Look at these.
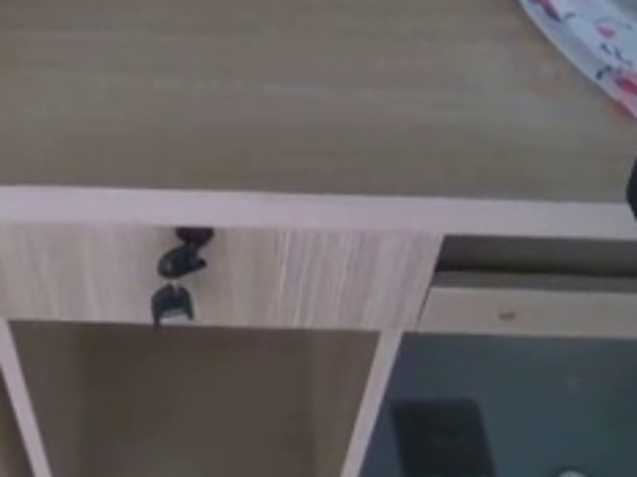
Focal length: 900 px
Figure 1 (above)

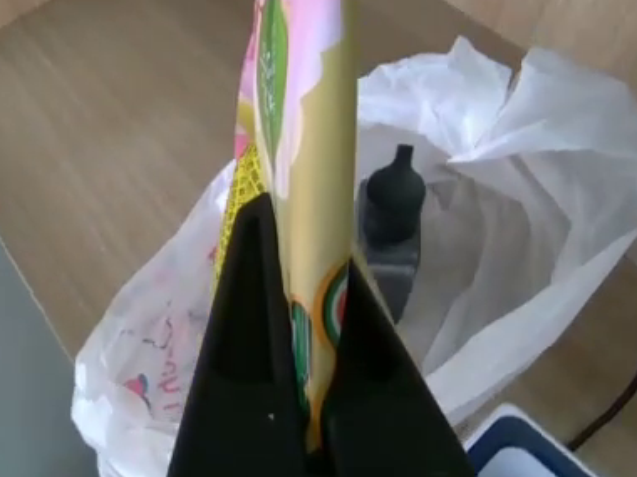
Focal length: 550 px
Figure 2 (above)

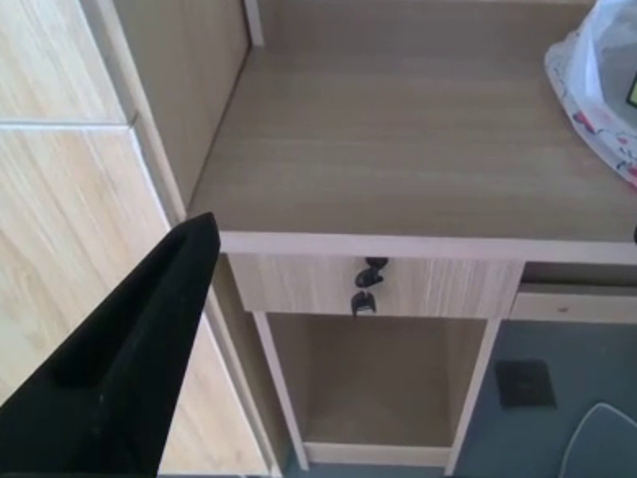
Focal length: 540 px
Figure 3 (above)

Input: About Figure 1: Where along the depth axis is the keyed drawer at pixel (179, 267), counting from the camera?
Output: 20 inches.
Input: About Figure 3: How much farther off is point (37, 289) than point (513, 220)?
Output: 4 inches.
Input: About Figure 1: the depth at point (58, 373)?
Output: 31 inches.
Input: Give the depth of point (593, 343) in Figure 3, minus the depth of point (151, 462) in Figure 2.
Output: 34 inches.
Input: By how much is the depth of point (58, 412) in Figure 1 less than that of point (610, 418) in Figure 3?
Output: 8 inches.
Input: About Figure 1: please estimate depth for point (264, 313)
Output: 23 inches.
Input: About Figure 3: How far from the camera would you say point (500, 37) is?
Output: 27 inches.
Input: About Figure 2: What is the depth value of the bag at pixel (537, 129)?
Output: 11 inches.
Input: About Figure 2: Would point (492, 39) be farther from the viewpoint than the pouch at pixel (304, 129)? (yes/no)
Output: Yes.
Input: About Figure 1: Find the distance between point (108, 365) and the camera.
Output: 40 inches.
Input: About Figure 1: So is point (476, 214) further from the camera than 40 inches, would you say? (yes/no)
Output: No.
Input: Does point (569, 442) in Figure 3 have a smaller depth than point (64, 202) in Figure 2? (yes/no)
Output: No.
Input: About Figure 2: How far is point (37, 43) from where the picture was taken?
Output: 21 inches.
